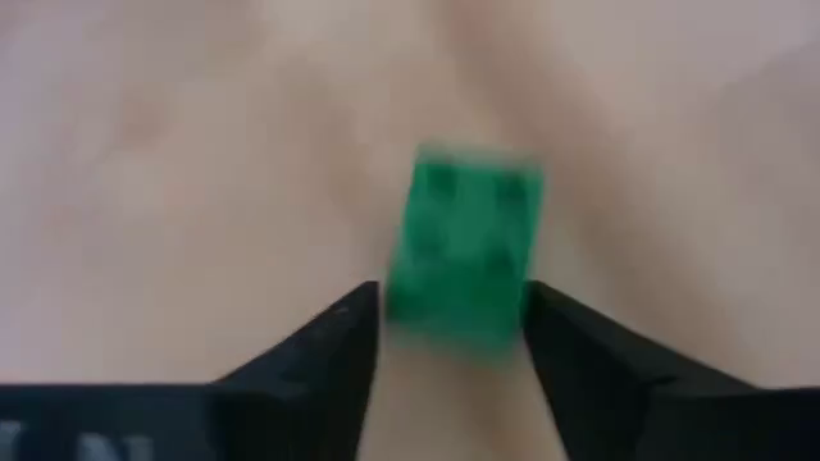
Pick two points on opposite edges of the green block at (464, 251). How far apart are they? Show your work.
True size ≈ 4.5 cm
Edges: (446, 342), (482, 163)
Size in the image = √((482 − 446)² + (342 − 163)²) = 183 px
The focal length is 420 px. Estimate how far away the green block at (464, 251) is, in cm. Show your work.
Depth = focal length × true size ÷ size in the image = 420 × 4.5 ÷ 183 = 10.3 cm
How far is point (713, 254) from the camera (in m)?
0.112
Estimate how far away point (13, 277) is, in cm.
13.0
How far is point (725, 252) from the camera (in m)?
0.112
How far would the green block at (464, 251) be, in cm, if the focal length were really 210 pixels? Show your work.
Depth = focal length × true size ÷ size in the image = 210 × 4.5 ÷ 183 = 5.2 cm
